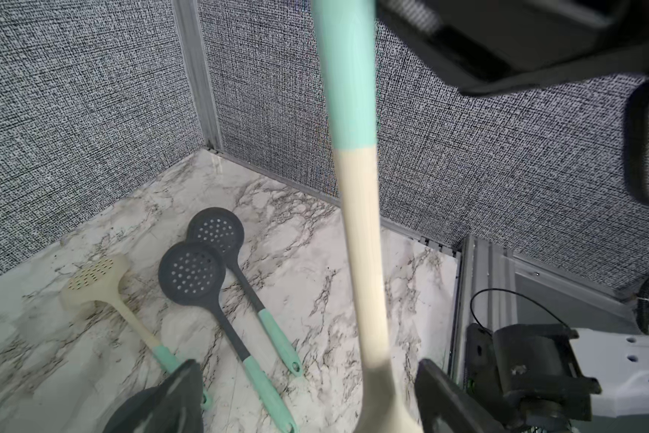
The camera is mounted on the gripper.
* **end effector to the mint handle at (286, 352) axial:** 18.6 cm.
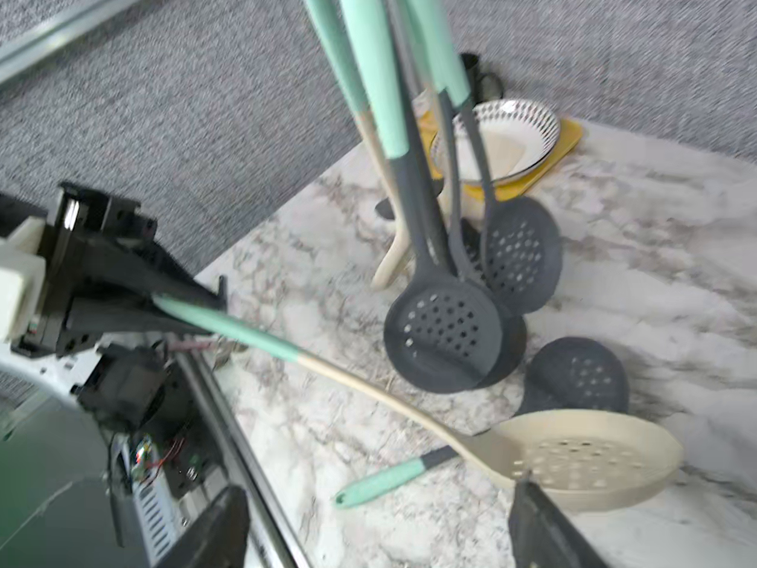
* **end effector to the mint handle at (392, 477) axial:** 23.8 cm.
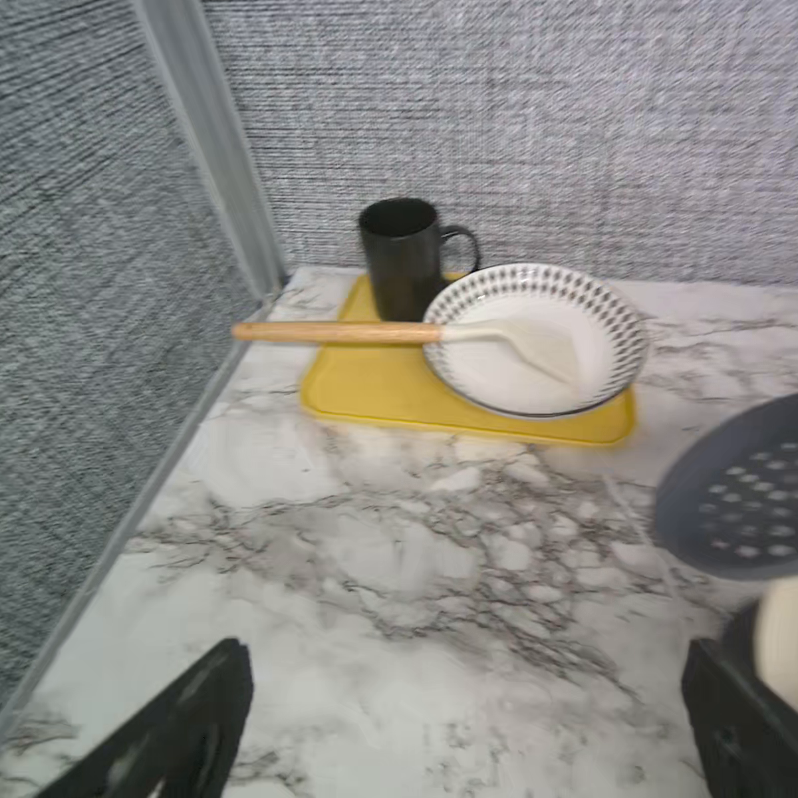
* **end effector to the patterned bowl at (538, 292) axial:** 40.9 cm.
